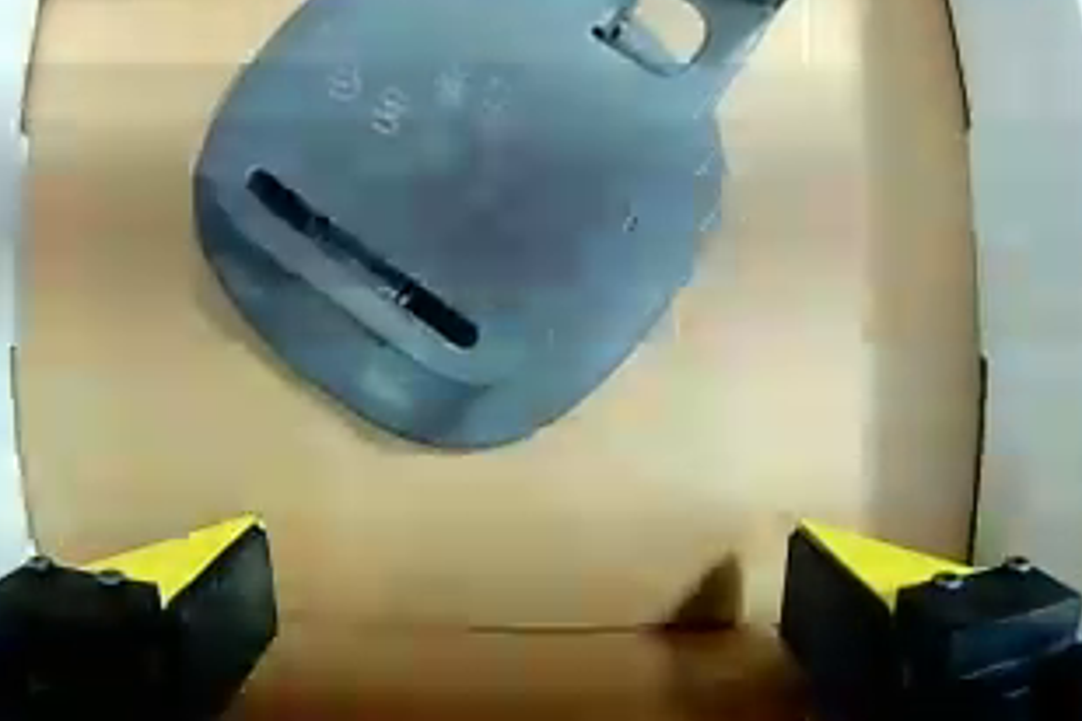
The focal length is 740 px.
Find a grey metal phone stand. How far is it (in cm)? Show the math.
Location: (460, 197)
Endpoints: (305, 3), (693, 274)
Span in pixels = √((693 - 305)² + (274 - 3)²) = 473 px
True span ≈ 7.0 cm
Depth = focal length · true span / span in pixels = 740 · 7.0 / 473 = 11.0 cm
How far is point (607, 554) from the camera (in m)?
0.115
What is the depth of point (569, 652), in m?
0.108
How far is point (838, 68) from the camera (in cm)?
12.1
